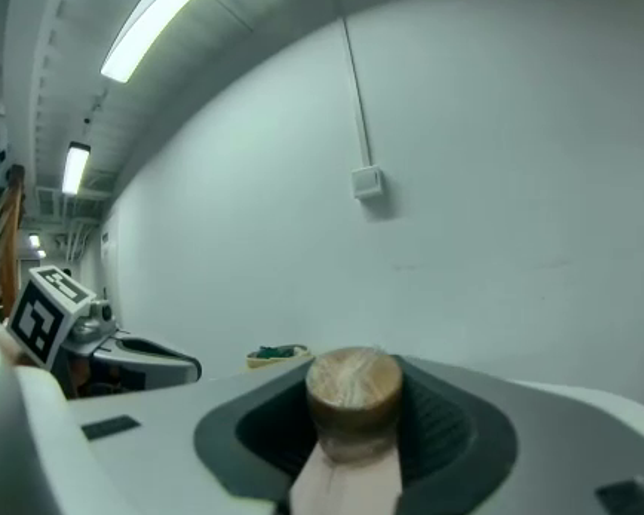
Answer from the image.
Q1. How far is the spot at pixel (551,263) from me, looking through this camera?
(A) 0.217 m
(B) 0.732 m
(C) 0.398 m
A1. C

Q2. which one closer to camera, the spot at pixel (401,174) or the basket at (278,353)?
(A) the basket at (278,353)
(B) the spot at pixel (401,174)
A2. B

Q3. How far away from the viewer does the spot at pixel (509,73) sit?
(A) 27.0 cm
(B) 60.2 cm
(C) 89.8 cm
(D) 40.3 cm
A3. D

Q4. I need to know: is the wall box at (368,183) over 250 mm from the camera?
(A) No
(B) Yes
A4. B

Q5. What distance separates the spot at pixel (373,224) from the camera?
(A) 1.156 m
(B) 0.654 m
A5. B

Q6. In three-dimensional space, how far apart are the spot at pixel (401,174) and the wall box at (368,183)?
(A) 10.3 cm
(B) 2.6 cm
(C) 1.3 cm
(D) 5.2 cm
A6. A

